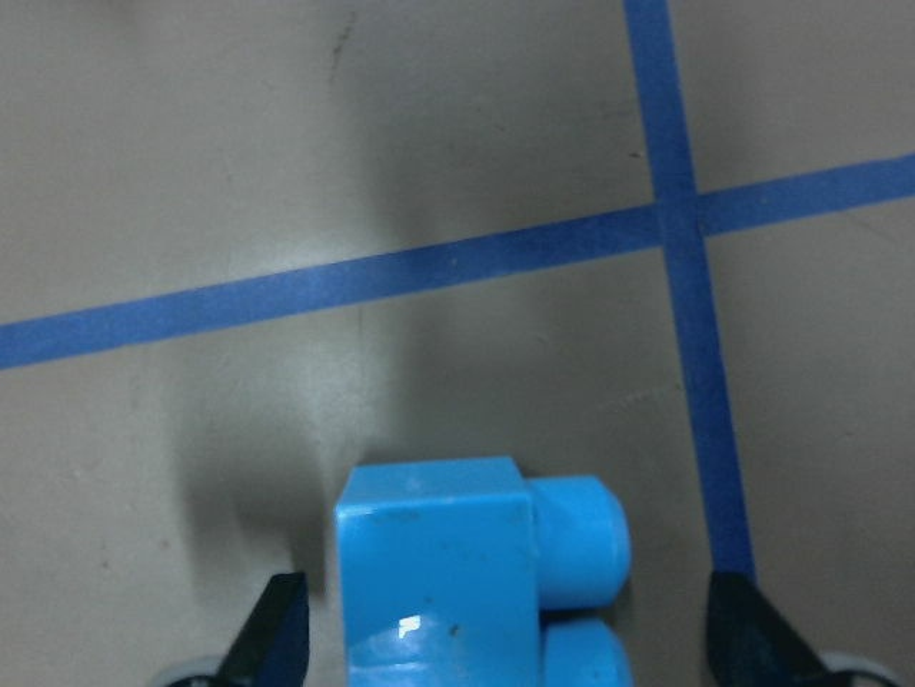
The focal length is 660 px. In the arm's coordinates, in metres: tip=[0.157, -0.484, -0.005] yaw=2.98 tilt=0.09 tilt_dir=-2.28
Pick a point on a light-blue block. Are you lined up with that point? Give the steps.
Light-blue block: at (458, 573)
Where the gripper would land: (512, 584)
Offset right in the image: about -0.014 m
Offset up in the image: about 0.016 m
Image right, in the arm's axes = (cos(yaw), sin(yaw)) = (cos(2.98), sin(2.98)) = (-0.987, 0.161)
Image up, in the arm's axes = (-sin(yaw), cos(yaw)) = (-0.161, -0.987)
Move = offset right * image right + offset up * image up = -0.014 * (-0.987, 0.161) + 0.016 * (-0.161, -0.987) = (0.011, -0.018) m
Target = tip + move = (0.157, -0.484) + (0.011, -0.018) = (0.168, -0.502) m
Length of the move = sqrt(0.011^2 + (-0.018)^2) = 0.021 m
Lined up (within 0.02 m)? 0.021 >= 0.02, so no
